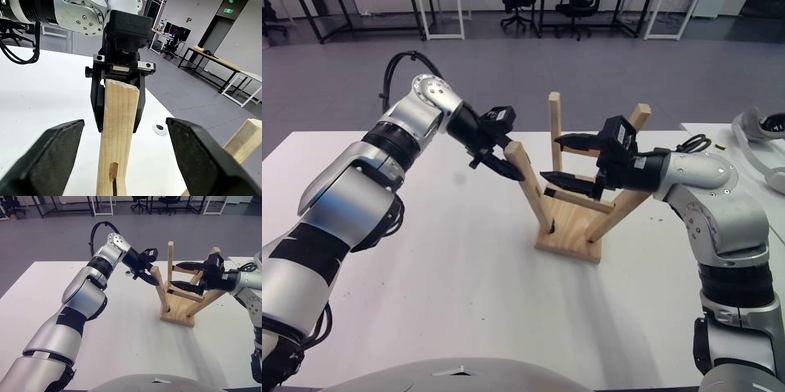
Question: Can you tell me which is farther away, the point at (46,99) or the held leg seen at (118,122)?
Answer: the point at (46,99)

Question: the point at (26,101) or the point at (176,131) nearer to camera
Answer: the point at (176,131)

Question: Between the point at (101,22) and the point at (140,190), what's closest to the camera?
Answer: the point at (101,22)

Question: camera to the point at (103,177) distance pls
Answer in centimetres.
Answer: approximately 15 cm

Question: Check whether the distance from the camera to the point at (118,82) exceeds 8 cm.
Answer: yep

